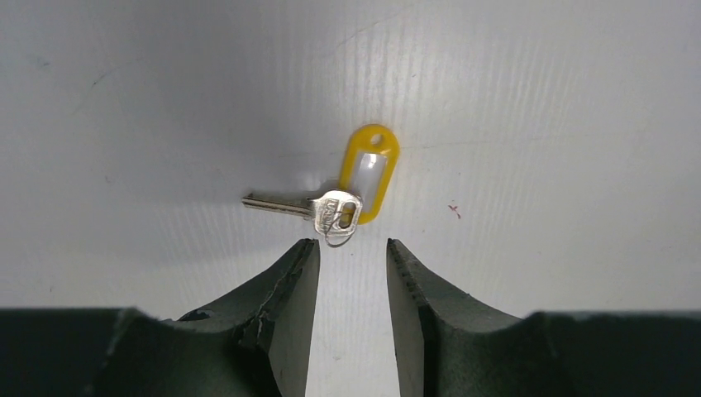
(1) Depth to the spot at pixel (414, 155), please. Roughly is fine.
Solution: The camera is 17 centimeters from the spot at pixel (414, 155).
(2) Is the spot at pixel (445, 368) nearer the camera than the spot at pixel (632, 219), or is it the reverse?
Solution: The spot at pixel (445, 368) is closer.
(3) The spot at pixel (414, 155) to the spot at pixel (632, 219), how far? Roughly is fine.
Solution: Around 16 centimeters.
(4) How much distance separates the camera from the spot at pixel (179, 304)? Roughly is fine.
Solution: Depth: 18 centimeters.
(5) Looking at this photo, what's the depth of the spot at pixel (125, 112)? Roughly is fine.
Solution: Estimated at 13 centimeters.
(6) How far from the camera would you say the spot at pixel (170, 236) is? Roughly is fine.
Solution: Estimated at 16 centimeters.
